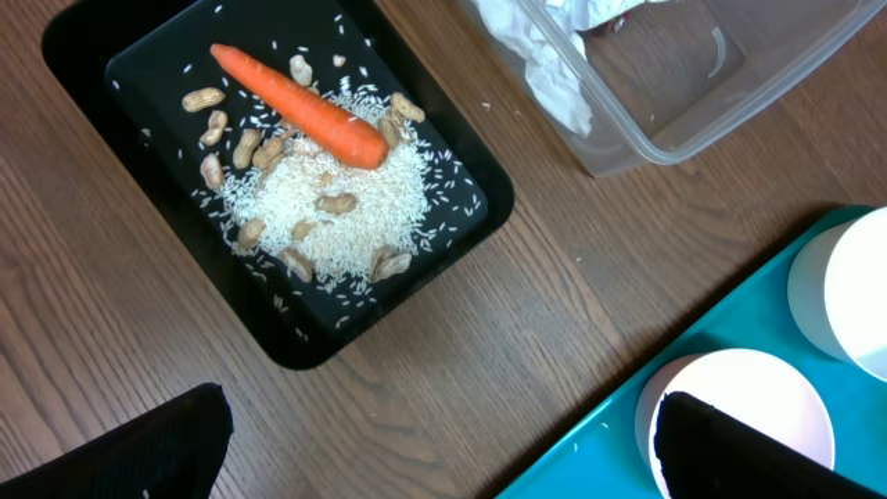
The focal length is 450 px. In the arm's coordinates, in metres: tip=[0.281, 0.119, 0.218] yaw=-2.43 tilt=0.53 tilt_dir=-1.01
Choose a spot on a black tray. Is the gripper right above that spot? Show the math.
Black tray: at (300, 338)
Where the gripper would land: (414, 318)
Offset right in the picture ≈ -0.078 m
Offset up in the picture ≈ -0.013 m
Picture right, in the arm's axes = (cos(yaw), sin(yaw)) = (cos(-2.43), sin(-2.43)) = (-0.757, -0.653)
Picture up, in the arm's axes = (-sin(yaw), cos(yaw)) = (0.653, -0.757)
Move = offset right * picture right + offset up * picture up = -0.078 * (-0.757, -0.653) + (-0.013) * (0.653, -0.757) = (0.051, 0.061) m
Target = tip + move = (0.281, 0.119) + (0.051, 0.061) = (0.332, 0.180) m
Distance to move = sqrt(0.051^2 + 0.061^2) = 0.080 m
Lined up (within 0.02 m)? 0.080 >= 0.02, so no
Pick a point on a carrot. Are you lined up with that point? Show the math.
Carrot: at (347, 136)
Where the gripper would land: (414, 318)
Offset right in the picture ≈ -0.046 m
Offset up in the picture ≈ 0.119 m
Picture right, in the arm's axes = (cos(yaw), sin(yaw)) = (cos(-2.43), sin(-2.43)) = (-0.757, -0.653)
Picture up, in the arm's axes = (-sin(yaw), cos(yaw)) = (0.653, -0.757)
Move = offset right * picture right + offset up * picture up = -0.046 * (-0.757, -0.653) + 0.119 * (0.653, -0.757) = (0.113, -0.060) m
Target = tip + move = (0.281, 0.119) + (0.113, -0.060) = (0.394, 0.059) m
Distance to move = sqrt(0.113^2 + (-0.060)^2) = 0.128 m
Lined up (within 0.02 m)? 0.128 >= 0.02, so no
